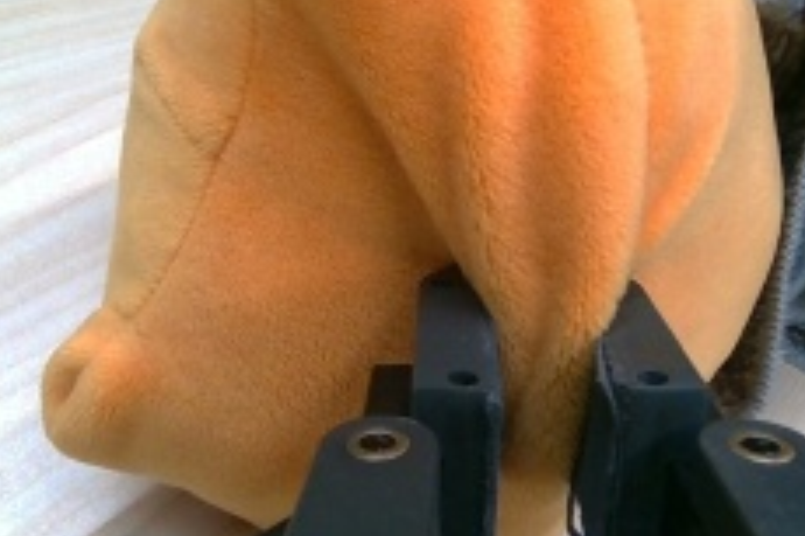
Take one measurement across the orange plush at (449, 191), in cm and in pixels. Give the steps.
Actual span ~ 10.4 cm
Opposite edges: (131, 102), (764, 279)
Span in the image = sqrt((764 - 131)**2 + (279 - 102)**2) = 657 px
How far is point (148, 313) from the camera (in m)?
0.10
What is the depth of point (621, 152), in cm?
8.6
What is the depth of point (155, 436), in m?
0.10
